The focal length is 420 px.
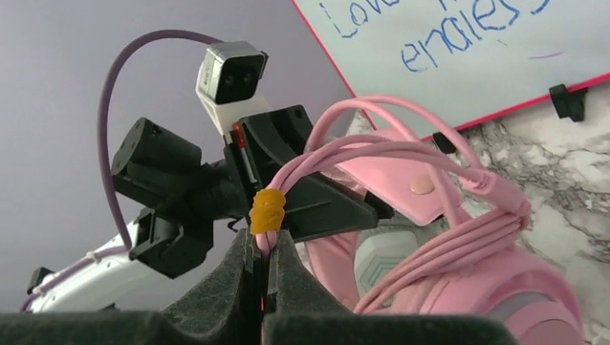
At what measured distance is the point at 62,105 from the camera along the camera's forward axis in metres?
0.689

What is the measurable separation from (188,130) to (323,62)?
11.14 inches

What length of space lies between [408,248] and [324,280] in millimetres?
199

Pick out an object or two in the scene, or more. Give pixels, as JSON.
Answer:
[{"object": "orange band", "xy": [266, 209]}, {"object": "pink cable", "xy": [411, 149]}]

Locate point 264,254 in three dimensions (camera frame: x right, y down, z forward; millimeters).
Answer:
(-11, 23, 115)

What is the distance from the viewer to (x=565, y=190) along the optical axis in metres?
0.402

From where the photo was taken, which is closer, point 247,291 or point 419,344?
point 419,344

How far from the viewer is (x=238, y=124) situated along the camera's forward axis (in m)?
0.316

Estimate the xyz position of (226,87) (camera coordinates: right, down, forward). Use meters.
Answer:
(-0.061, -0.065, 0.317)

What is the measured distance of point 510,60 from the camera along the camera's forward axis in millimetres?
419

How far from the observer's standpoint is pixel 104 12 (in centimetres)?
65.3

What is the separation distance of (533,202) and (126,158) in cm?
39.5

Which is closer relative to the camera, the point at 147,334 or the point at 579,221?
the point at 147,334

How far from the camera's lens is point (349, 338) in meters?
0.032

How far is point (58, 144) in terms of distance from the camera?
2.335ft

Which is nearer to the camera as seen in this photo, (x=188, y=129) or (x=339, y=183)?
(x=339, y=183)

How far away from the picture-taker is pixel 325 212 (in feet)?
0.977

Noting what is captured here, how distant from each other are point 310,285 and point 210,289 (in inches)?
0.85
